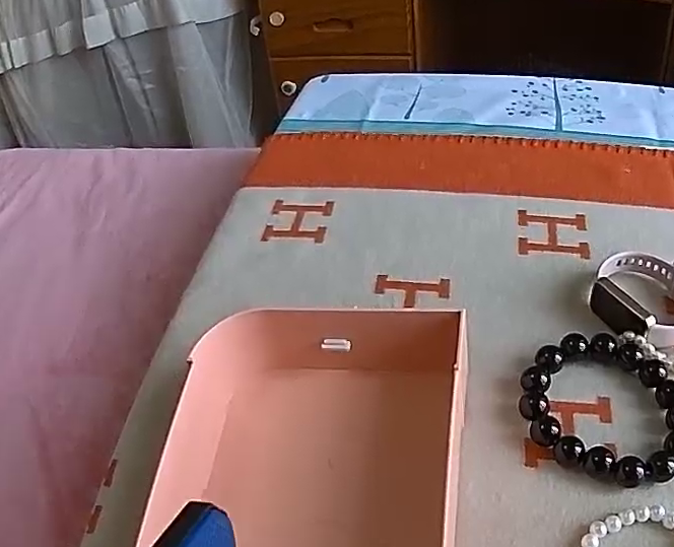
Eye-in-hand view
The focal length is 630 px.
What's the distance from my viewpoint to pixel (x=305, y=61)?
1303 millimetres.
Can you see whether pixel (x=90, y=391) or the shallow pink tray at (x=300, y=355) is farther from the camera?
Pixel (x=90, y=391).
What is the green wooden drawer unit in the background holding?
The drawer unit is brown, not green
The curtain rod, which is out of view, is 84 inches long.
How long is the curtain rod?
The curtain rod is 84 inches long.
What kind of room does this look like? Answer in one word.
Bedroom
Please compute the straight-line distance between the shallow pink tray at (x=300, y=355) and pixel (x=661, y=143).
335 millimetres.
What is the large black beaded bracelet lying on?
The cloth with letter H patterns
